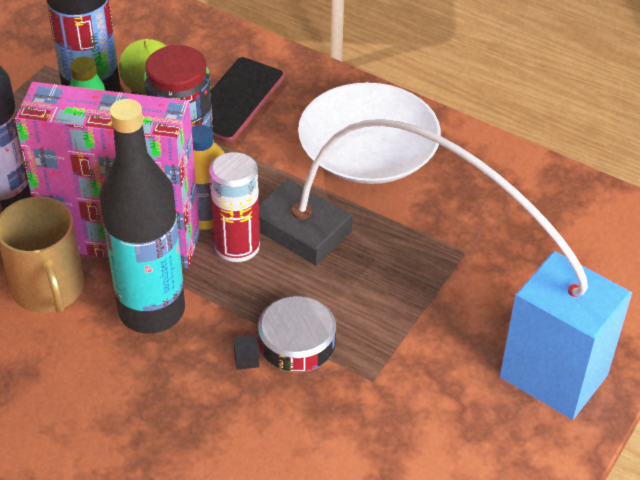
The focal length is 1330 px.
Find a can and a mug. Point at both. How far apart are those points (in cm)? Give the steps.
Can: pixel (297, 334), depth ≈ 142.9 cm
Mug: pixel (46, 268), depth ≈ 141.9 cm
Gap in the image plane ≈ 27.8 cm
Depth gap = 142.9 − 141.9 = 1.0 cm
Total distance = √(gap in the image plane² + depth gap²) = √(27.8² + 1.0²) = 27.8 cm
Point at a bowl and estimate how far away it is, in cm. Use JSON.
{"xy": [368, 145], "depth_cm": 167.2}
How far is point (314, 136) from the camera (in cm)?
166.0
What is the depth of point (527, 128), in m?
3.00
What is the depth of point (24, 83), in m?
1.75
